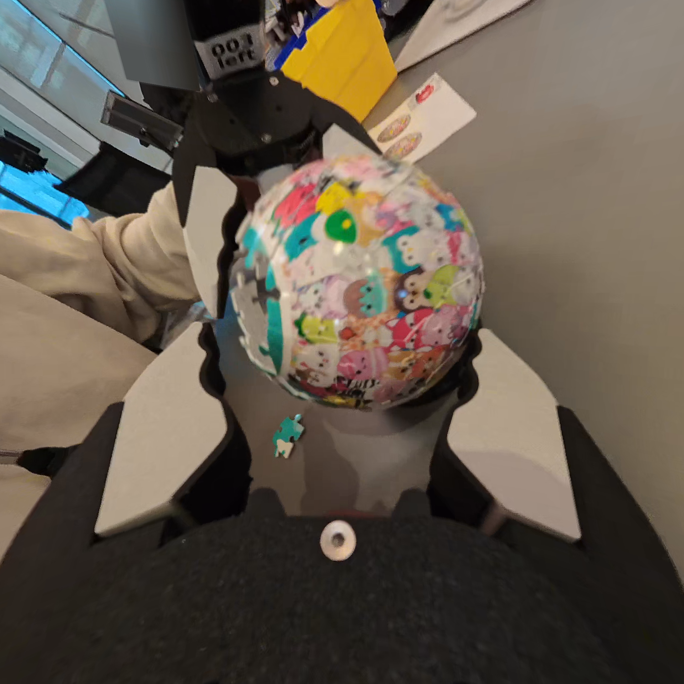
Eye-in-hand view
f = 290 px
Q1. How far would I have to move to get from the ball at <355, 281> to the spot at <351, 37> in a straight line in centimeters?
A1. 46.4

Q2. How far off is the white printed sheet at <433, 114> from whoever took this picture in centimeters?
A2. 32.2

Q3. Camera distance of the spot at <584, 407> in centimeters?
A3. 13.2

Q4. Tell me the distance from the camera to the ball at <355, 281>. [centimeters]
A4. 9.7

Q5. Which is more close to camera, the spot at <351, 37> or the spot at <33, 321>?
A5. spot at <33, 321>

